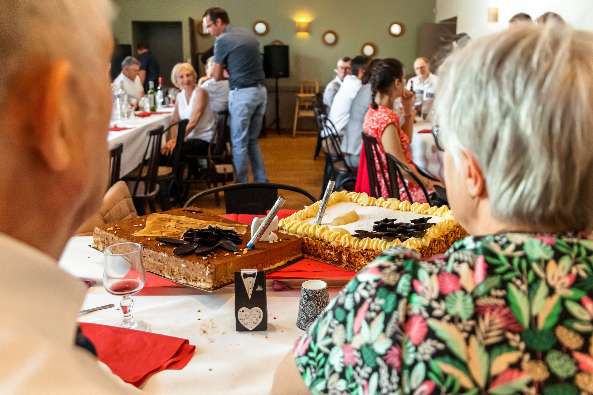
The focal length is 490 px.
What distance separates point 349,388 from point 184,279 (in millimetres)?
767

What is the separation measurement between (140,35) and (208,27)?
7.03 meters

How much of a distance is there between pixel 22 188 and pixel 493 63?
60cm

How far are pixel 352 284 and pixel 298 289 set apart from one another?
2.23 feet

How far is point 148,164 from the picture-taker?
4051mm

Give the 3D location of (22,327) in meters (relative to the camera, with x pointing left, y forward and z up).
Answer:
(0.17, 0.31, -0.08)

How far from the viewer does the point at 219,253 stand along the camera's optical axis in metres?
1.38

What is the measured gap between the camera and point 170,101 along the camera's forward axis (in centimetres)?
732

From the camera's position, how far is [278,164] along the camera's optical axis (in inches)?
292

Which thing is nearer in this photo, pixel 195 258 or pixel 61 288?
pixel 61 288

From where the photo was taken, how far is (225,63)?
4.99 m

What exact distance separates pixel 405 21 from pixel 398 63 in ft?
26.1

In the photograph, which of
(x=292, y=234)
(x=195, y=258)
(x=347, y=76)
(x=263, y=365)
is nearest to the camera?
(x=263, y=365)

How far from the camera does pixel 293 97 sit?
36.5 feet

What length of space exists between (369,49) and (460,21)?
2551 mm

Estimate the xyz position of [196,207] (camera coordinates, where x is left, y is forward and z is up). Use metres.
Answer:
(0.38, 1.86, -0.04)

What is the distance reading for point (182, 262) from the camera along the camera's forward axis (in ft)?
4.41

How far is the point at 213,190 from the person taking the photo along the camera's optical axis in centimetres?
235

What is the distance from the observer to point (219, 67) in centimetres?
508

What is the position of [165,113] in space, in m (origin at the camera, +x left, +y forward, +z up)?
(1.57, 5.89, 1.02)

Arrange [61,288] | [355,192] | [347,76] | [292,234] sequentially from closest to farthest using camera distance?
[61,288]
[292,234]
[355,192]
[347,76]

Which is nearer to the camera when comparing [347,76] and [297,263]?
[297,263]

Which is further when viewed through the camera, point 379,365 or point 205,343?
point 205,343
